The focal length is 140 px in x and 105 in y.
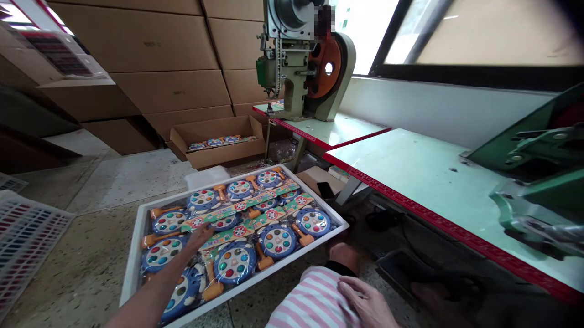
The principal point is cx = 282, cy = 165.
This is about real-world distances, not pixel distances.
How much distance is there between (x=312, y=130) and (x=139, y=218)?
3.519 feet

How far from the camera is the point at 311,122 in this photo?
0.95 metres

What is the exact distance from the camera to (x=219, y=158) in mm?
1248

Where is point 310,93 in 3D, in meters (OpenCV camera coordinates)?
(0.191, -0.657, 0.987)

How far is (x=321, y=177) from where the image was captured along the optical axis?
43.31 inches

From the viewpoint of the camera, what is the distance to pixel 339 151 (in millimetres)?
564

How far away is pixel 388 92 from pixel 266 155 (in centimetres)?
111.6

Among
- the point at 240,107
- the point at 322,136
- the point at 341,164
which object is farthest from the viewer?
the point at 240,107

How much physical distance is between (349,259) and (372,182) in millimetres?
354

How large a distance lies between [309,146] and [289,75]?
1022 mm

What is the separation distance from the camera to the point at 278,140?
152.0 centimetres

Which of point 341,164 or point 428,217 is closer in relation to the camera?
point 428,217

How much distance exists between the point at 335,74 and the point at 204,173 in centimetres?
118.6

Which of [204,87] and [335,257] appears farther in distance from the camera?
[204,87]

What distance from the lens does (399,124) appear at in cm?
84.4

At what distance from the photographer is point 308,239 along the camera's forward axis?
612mm

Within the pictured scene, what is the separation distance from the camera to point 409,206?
0.38 m

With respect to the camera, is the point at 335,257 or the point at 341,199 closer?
the point at 335,257

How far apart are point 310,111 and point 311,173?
2.050 ft

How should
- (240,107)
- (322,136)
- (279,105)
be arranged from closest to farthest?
1. (322,136)
2. (279,105)
3. (240,107)

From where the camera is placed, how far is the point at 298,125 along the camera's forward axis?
0.92 meters

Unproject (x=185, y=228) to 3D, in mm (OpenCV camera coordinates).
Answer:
(-438, 382, 644)

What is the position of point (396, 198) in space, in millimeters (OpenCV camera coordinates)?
(320, 127, 403)
